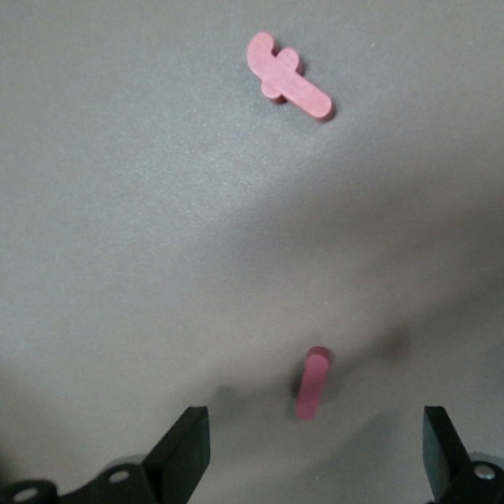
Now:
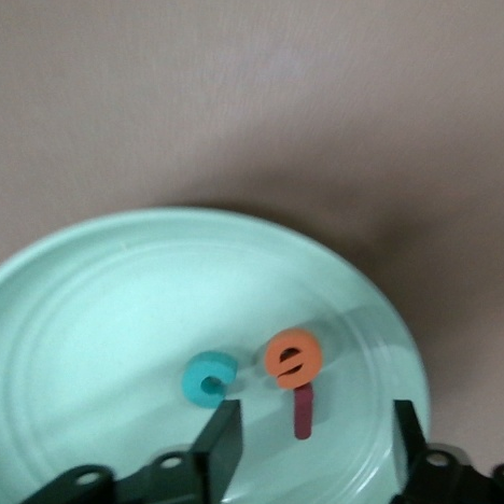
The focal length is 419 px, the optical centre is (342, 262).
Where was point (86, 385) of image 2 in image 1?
out of view
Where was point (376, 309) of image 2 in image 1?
out of view
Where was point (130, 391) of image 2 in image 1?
out of view
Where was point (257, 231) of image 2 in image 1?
out of view
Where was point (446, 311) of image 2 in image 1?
[29, 430]
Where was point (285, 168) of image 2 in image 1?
out of view
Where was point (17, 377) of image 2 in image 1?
out of view
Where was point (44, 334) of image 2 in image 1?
out of view
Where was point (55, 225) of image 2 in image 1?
out of view
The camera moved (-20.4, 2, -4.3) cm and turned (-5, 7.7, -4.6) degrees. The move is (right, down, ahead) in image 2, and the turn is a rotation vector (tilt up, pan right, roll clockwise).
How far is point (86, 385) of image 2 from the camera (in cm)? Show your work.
In image 1: out of view, so can't triangulate
Depth ≈ 18.3 cm
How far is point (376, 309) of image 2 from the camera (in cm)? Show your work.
In image 1: out of view, so can't triangulate
Depth ≈ 16.9 cm
